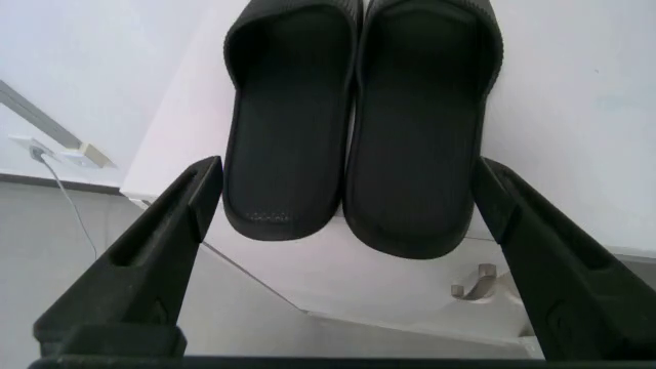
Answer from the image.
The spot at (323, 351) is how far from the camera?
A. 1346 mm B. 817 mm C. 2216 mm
B. 817 mm
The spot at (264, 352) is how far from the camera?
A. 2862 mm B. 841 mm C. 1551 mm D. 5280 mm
B. 841 mm
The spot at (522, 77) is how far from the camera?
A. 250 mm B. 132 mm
A. 250 mm
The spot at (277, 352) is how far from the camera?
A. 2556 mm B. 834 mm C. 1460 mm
B. 834 mm
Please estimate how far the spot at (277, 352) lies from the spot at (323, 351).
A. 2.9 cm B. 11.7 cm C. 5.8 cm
B. 11.7 cm
